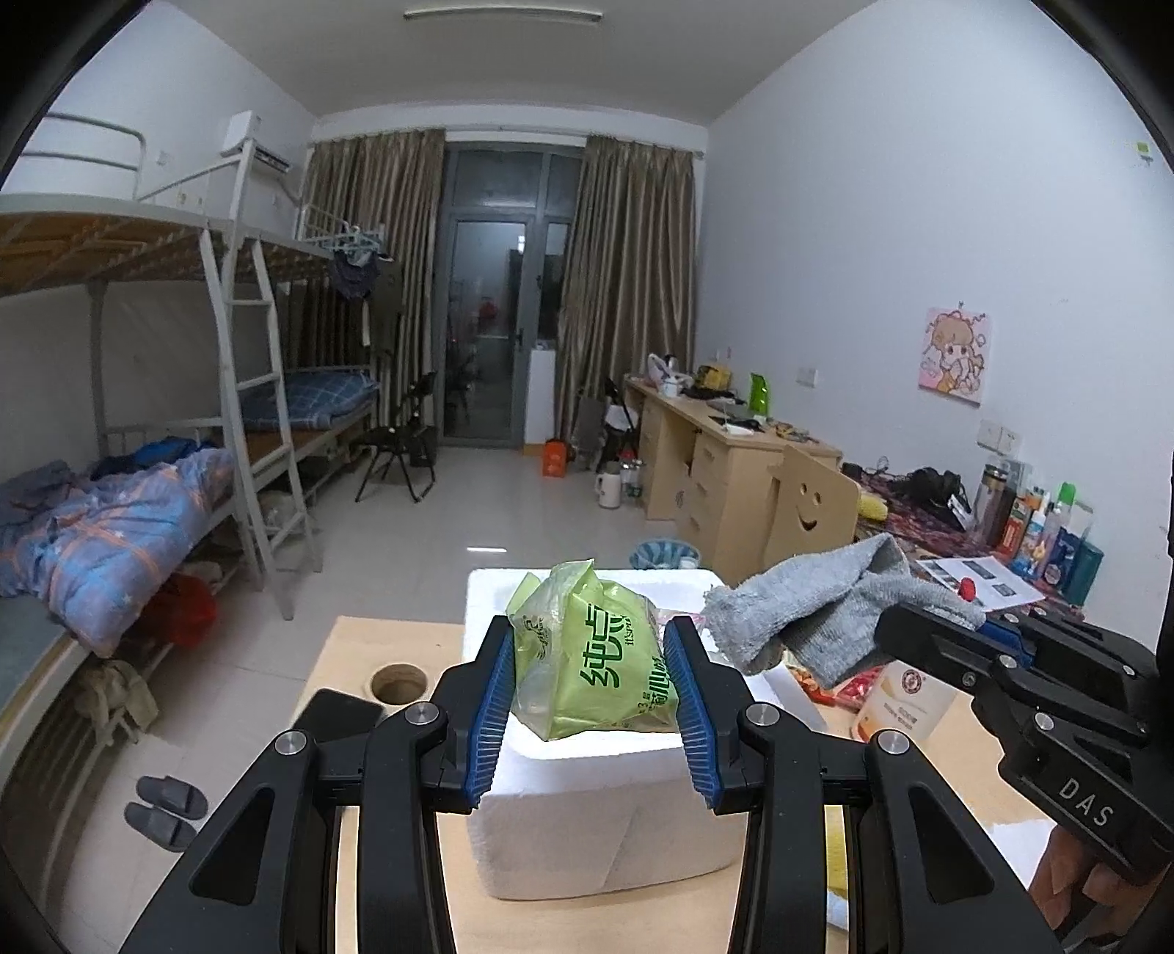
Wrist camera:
Along the image's vertical axis, the white foam box at [588, 813] is displaced from the green tissue pack in this direction: down.
the white foam box at [588, 813] is the destination; in depth from the camera, the green tissue pack goes farther
